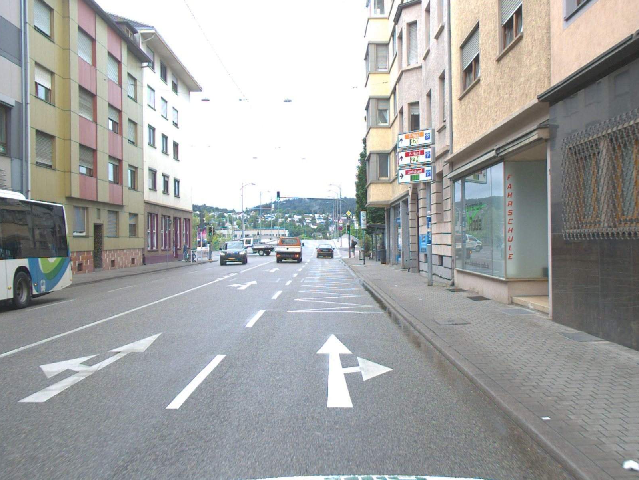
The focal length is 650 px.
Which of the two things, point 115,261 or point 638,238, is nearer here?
point 638,238

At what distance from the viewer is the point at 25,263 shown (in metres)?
17.0

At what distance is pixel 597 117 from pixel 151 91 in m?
44.0

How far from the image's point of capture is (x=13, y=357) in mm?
9424

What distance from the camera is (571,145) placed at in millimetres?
10255

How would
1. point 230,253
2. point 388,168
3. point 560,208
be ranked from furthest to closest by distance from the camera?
point 230,253 → point 388,168 → point 560,208

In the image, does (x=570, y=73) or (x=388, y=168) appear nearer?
(x=570, y=73)

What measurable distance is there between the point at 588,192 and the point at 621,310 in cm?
194

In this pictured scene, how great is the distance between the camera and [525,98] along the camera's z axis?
1294 centimetres

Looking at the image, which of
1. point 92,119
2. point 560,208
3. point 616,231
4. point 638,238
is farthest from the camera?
point 92,119

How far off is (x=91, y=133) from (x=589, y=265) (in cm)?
3089

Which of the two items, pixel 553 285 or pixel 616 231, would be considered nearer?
pixel 616 231

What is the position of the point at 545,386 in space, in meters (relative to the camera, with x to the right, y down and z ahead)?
(2.46, 1.52, 6.96)

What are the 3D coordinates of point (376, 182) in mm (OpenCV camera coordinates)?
(3459, -3321, 38999)

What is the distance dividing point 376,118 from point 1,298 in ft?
89.2

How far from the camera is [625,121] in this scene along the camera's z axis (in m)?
8.50

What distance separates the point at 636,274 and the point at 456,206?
37.7ft

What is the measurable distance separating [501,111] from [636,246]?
7111mm

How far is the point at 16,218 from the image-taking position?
20099 millimetres

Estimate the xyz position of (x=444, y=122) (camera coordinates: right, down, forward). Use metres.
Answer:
(4.40, -3.94, 22.51)

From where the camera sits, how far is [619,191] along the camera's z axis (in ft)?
30.0

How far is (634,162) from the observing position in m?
8.58

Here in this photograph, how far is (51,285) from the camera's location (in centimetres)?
1855
